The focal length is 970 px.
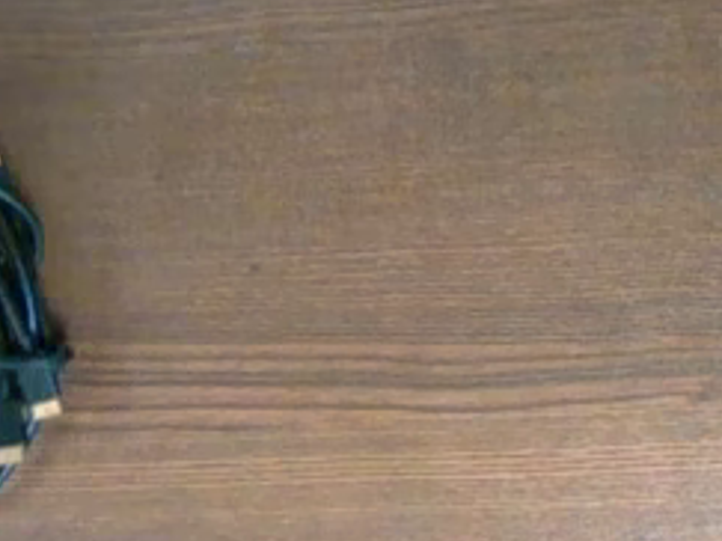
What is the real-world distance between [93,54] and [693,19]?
0.279 meters

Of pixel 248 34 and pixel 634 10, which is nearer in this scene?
pixel 634 10

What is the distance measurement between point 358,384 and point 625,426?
11.3 centimetres

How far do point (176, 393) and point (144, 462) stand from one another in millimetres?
31

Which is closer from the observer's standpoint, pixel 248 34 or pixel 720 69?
pixel 720 69

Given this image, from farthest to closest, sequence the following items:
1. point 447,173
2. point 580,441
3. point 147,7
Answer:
point 147,7, point 447,173, point 580,441

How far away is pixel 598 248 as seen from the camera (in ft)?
1.339

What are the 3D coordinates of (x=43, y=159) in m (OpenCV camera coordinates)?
(-0.144, -0.052, 0.458)

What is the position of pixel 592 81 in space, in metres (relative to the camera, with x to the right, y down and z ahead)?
(0.104, -0.085, 0.420)

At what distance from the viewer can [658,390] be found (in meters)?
0.395

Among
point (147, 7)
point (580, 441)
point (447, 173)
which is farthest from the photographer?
point (147, 7)

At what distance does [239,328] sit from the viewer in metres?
0.429

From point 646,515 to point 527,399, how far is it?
67mm

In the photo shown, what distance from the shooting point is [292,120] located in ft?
1.447

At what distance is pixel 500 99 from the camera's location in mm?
426

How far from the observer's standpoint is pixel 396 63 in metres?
0.437

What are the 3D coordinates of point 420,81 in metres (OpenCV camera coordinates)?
(0.028, -0.086, 0.434)

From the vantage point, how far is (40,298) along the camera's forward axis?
1.432ft

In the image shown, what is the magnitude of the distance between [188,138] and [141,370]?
106 mm

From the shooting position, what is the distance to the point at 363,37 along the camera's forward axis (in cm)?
44.2

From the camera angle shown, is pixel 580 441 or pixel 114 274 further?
pixel 114 274

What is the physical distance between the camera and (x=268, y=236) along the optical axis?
43.4 centimetres

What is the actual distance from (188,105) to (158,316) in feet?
0.319
